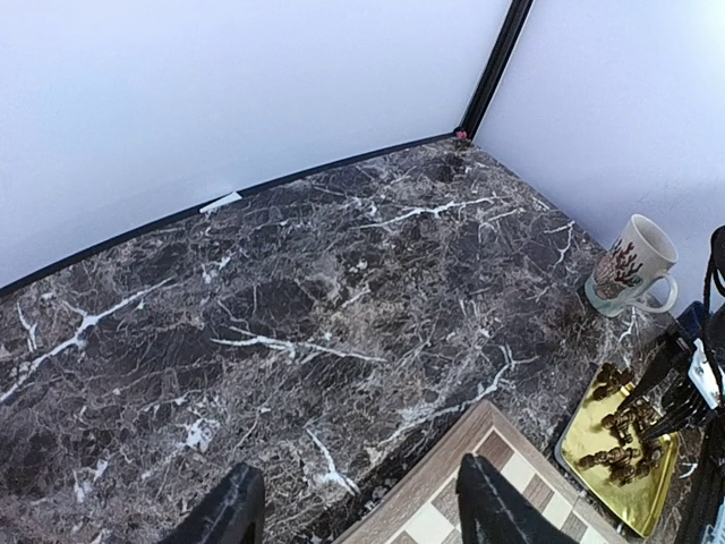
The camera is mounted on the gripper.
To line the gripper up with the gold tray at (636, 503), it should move 31.8 cm to the right and 27.5 cm down.
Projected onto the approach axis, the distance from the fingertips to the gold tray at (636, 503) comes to 11.2 cm.
